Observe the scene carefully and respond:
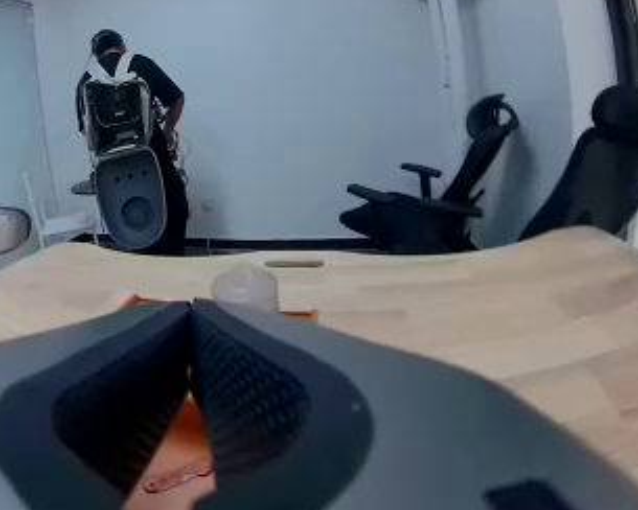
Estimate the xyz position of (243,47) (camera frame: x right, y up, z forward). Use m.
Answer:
(-0.418, 1.364, 1.769)

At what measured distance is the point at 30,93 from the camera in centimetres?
153.2

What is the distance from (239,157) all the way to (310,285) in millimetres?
1735

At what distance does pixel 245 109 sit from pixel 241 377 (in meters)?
2.15

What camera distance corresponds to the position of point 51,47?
1.57 metres

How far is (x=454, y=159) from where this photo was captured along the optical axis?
173.1 centimetres

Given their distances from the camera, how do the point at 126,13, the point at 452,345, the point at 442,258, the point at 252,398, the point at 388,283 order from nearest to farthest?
the point at 252,398 → the point at 452,345 → the point at 388,283 → the point at 442,258 → the point at 126,13

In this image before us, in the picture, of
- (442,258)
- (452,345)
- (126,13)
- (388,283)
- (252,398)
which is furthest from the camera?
(126,13)

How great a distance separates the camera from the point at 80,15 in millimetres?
1513

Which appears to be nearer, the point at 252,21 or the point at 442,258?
the point at 442,258

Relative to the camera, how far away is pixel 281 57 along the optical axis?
181.7 cm

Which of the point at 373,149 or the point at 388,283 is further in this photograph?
the point at 373,149

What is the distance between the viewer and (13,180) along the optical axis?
1585 mm

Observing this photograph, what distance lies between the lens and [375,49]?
1.82 meters

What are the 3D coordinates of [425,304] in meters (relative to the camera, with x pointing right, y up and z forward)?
(0.166, -0.079, 0.541)

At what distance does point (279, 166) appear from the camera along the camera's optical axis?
2.13m

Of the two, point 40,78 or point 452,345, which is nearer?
point 452,345

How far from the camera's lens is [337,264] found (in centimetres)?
68.0

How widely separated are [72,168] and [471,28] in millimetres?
3015

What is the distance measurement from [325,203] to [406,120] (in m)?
0.77

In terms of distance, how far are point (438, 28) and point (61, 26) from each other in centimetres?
285.3

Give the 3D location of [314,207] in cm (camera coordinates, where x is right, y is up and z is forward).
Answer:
(-2.2, 31.8, 225.9)

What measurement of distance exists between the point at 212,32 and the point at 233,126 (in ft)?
2.29
